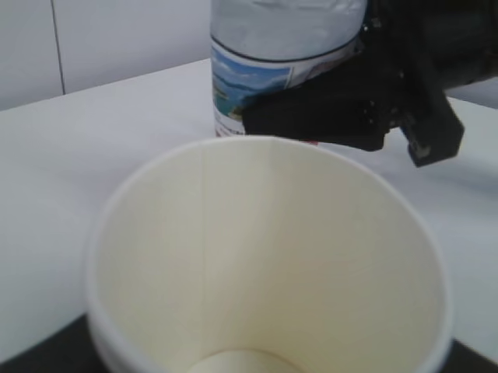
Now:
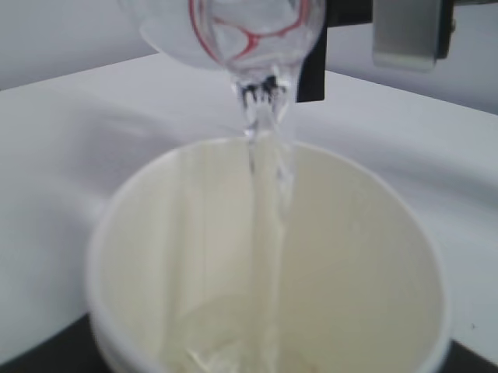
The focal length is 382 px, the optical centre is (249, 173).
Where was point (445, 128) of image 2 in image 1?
[495, 136]
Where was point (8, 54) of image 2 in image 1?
[74, 61]
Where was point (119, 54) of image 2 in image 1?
[170, 60]
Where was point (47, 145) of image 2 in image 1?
[117, 147]
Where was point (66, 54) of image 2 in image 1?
[124, 61]
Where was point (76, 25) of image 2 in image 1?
[134, 33]
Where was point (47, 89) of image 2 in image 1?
[109, 94]
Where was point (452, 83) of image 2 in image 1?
out of view
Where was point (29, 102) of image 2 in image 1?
[95, 107]
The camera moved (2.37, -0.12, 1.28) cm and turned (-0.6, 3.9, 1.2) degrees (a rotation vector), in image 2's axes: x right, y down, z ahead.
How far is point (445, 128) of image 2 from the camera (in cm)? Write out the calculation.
Same point in image 1: (495, 136)
Lens distortion: small
Without the rotation = (495, 136) rotated by (0.6, -3.9, -1.2) degrees = (459, 129)
Disparity in x = 459 − 445 = 14 px
Pixels from centre = 459 − 249 = 210 px
Depth = (focal length × move right − pixels from centre × move ahead) ÷ disparity = (382 × 2.37 − 210 × 1.28) ÷ 14 = (905.34 − 268.8) ÷ 14 = 636.54 ÷ 14 = 45.5 cm
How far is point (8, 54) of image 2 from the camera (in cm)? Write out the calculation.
Same point in image 1: (74, 61)
Lens distortion: small
Without the rotation = (74, 61) rotated by (0.6, -3.9, -1.2) degrees = (38, 57)
Disparity in x = 38 − 8 = 30 px
Pixels from centre = 38 − 249 = -211 px
Depth = (focal length × move right − pixels from centre × move ahead) ÷ disparity = (382 × 2.37 − (-211) × 1.28) ÷ 30 = (905.34 − (-270.08)) ÷ 30 = 1175.42 ÷ 30 = 39.2 cm
